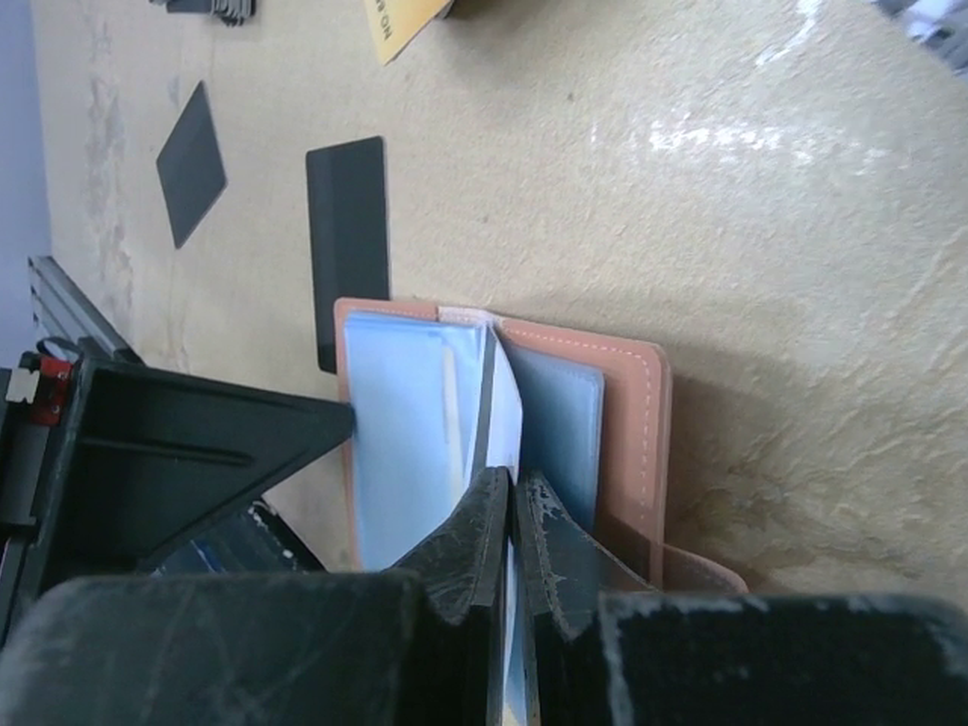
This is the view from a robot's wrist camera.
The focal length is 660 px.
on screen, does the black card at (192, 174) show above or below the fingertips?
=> above
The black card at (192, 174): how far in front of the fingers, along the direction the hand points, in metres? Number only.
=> 0.222
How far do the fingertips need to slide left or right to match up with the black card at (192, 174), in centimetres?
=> left by 16.8
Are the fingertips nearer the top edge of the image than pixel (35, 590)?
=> yes
